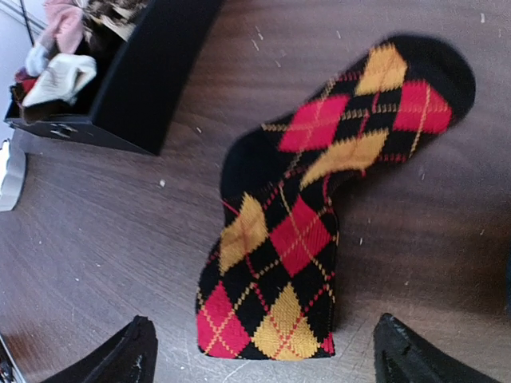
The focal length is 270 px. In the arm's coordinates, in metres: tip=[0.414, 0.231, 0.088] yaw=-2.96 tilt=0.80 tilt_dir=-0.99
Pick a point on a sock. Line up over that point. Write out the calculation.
Sock: at (267, 297)
Spot straight below the gripper: (289, 320)
Offset right in the image ≈ -0.011 m
Offset up in the image ≈ 0.012 m
Image right, in the arm's axes = (cos(yaw), sin(yaw)) = (cos(-2.96), sin(-2.96)) = (-0.984, -0.181)
Image up, in the arm's axes = (-sin(yaw), cos(yaw)) = (0.181, -0.984)
Move = offset right · image right + offset up · image up = -0.011 · (-0.984, -0.181) + 0.012 · (0.181, -0.984) = (0.013, -0.010) m
New position = tip + move = (0.414, 0.231) + (0.013, -0.010) = (0.427, 0.221) m
Distance to move = √(0.013² + (-0.010)²) = 0.016 m
Lined up before the move (within 0.02 m)? 0.016 < 0.02, so yes
